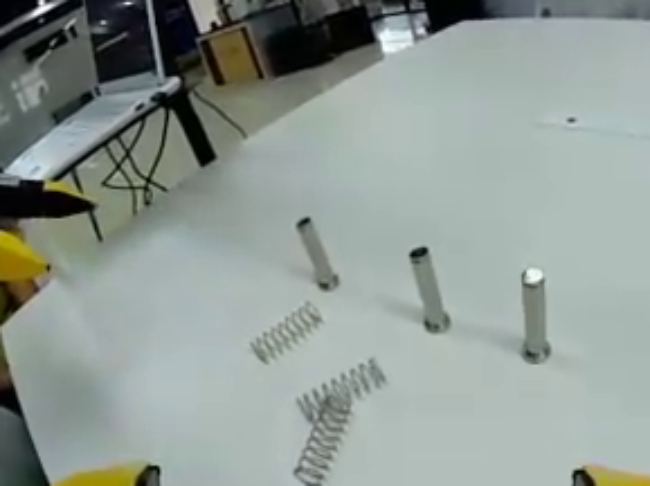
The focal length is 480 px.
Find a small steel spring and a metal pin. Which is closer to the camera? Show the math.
Small steel spring: pixel (304, 320), depth ≈ 34.3 cm
Metal pin: pixel (435, 316), depth ≈ 29.0 cm
Depths: 29.0 < 34.3
Answer: metal pin
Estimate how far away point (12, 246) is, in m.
0.25
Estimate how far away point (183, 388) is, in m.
0.32
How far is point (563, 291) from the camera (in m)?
0.29
